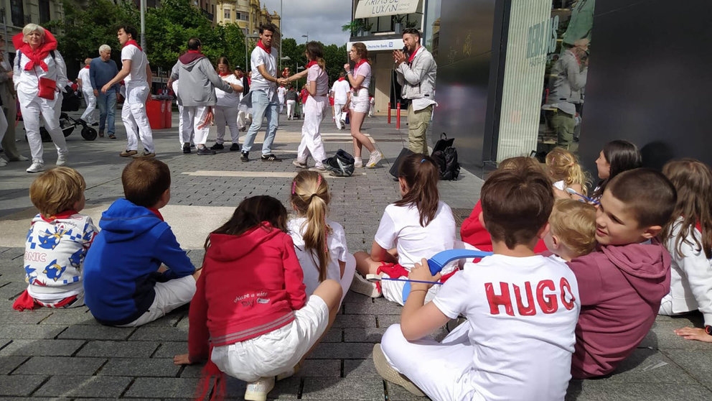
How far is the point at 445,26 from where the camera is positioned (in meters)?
12.0

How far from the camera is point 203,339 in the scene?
2.65m

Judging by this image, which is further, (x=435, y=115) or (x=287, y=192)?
(x=435, y=115)

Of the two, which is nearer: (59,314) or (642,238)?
(642,238)

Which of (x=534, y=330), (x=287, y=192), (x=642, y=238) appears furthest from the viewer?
(x=287, y=192)

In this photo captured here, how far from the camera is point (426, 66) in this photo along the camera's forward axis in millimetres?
7918

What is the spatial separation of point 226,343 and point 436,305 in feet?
2.95

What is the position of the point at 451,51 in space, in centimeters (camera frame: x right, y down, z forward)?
(197, -309, 1152)

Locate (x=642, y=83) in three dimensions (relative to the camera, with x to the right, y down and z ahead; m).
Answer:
(2.43, -0.99, 4.73)

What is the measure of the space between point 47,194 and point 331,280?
1775 mm

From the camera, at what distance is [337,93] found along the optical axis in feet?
56.4

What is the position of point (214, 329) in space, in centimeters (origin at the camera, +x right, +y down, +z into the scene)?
(-60, 55, 236)

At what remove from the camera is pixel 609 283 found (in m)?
2.38

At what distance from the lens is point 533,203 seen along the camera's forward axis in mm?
1985

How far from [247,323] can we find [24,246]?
3.23 m

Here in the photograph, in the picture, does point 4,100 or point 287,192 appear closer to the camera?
point 287,192

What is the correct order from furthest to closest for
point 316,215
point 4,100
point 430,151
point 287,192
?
1. point 430,151
2. point 4,100
3. point 287,192
4. point 316,215

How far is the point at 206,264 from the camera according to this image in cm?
252

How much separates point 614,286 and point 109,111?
13488mm

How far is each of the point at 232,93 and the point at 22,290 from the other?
26.9ft

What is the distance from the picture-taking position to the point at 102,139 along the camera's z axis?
13281mm

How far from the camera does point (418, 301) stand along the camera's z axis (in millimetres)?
2270

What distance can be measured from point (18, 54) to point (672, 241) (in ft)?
27.7
